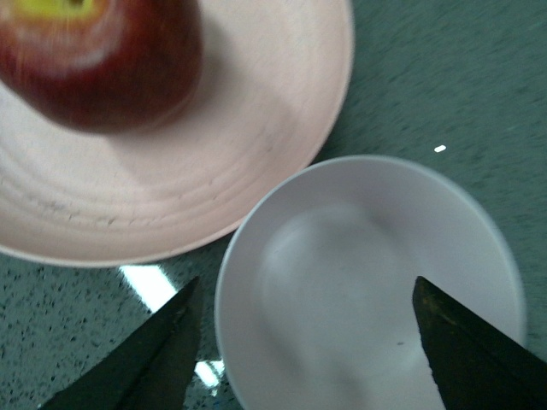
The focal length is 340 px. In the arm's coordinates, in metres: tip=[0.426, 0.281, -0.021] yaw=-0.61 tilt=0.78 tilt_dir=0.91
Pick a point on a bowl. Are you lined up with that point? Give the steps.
Bowl: pixel (257, 223)
Spot straight below the gripper: (280, 290)
Gap right in the picture ≈ -0.013 m
Gap up in the picture ≈ 0.024 m
Picture right, in the arm's axes = (cos(yaw), sin(yaw)) = (cos(-0.61), sin(-0.61)) = (0.820, -0.573)
Picture up, in the arm's axes = (-sin(yaw), cos(yaw)) = (0.573, 0.820)
Move = gap right × picture right + gap up × picture up = -0.013 × (0.820, -0.573) + 0.024 × (0.573, 0.820) = (0.003, 0.027) m
Target = tip + move = (0.426, 0.281) + (0.003, 0.027) = (0.429, 0.308) m
Distance to move = √(0.003² + 0.027²) = 0.027 m
Lined up (within 0.02 m)? 0.027 ≥ 0.02, so no
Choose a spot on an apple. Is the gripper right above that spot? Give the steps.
Apple: pixel (102, 59)
Spot straight below the gripper: (280, 290)
Gap right in the picture ≈ -0.068 m
Gap up in the picture ≈ 0.072 m
Picture right, in the arm's axes = (cos(yaw), sin(yaw)) = (cos(-0.61), sin(-0.61)) = (0.820, -0.573)
Picture up, in the arm's axes = (-sin(yaw), cos(yaw)) = (0.573, 0.820)
Move = gap right × picture right + gap up × picture up = -0.068 × (0.820, -0.573) + 0.072 × (0.573, 0.820) = (-0.015, 0.098) m
Target = tip + move = (0.426, 0.281) + (-0.015, 0.098) = (0.411, 0.379) m
Distance to move = √((-0.015)² + 0.098²) = 0.099 m
Lined up (within 0.02 m)? 0.099 ≥ 0.02, so no
